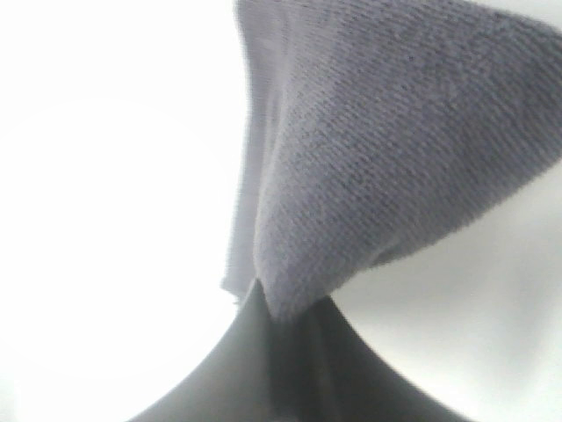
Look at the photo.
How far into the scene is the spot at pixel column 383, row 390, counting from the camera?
6.8 cm
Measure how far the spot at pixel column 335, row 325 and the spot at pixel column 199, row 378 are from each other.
3.0 cm
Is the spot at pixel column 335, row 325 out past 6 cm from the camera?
yes
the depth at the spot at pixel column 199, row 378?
7.3 cm
